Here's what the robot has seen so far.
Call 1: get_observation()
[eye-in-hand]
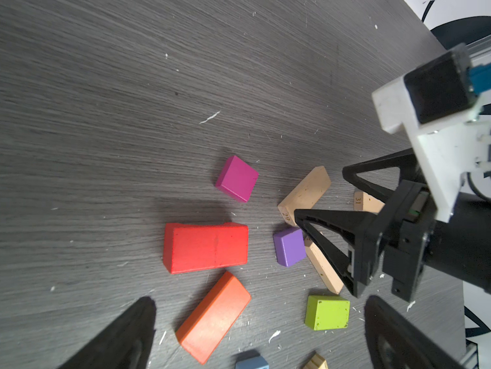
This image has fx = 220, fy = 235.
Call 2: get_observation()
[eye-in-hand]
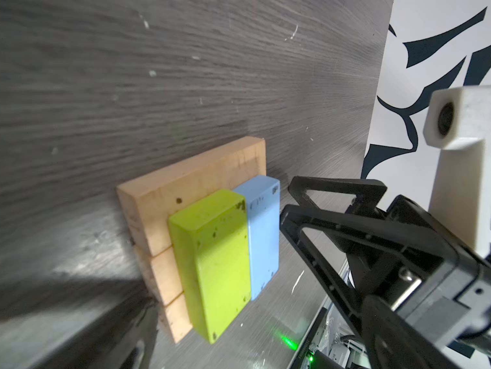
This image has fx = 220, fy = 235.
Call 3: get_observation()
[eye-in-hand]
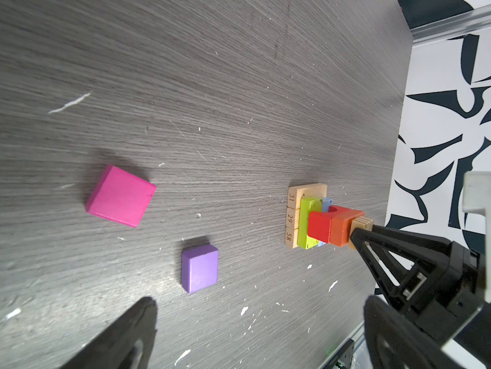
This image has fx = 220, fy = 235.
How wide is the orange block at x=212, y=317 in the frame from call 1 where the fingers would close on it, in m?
0.032 m.
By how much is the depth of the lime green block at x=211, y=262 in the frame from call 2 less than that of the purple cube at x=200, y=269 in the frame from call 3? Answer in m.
0.099 m.
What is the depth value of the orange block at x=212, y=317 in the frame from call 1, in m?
0.174 m.
